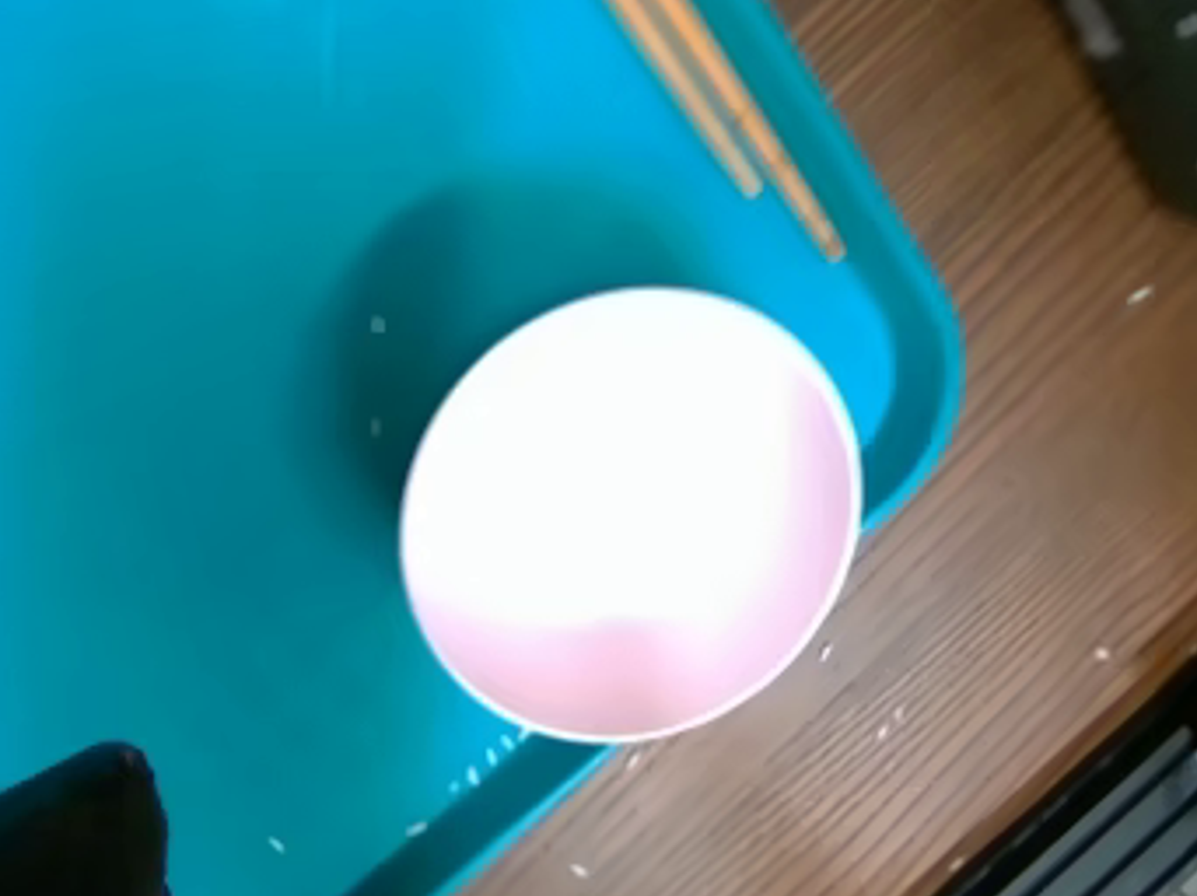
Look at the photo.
Prompt: gripper aperture needed for the bowl located at (631, 488), in centimeters? Roughly is fine. Just the number.
Response: 12

Prompt: Compute the depth of the bowl located at (631, 488) in camera coordinates. In centimeters, please. Roughly is fine. Just the number.
Response: 31

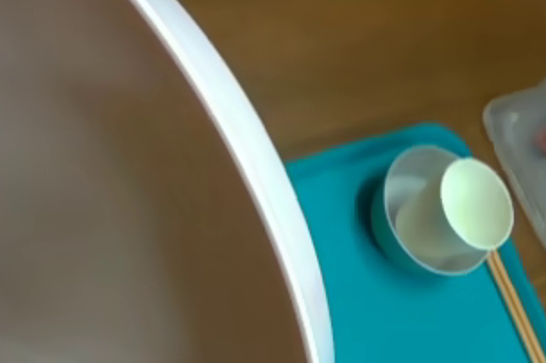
Prompt: gripper aperture needed for the white cup located at (455, 220), in centimeters? Roughly is fine. Just the number.
Response: 10

Prompt: Compute the depth of the white cup located at (455, 220) in camera coordinates. In centimeters, please. Roughly is fine. Just the number.
Response: 46

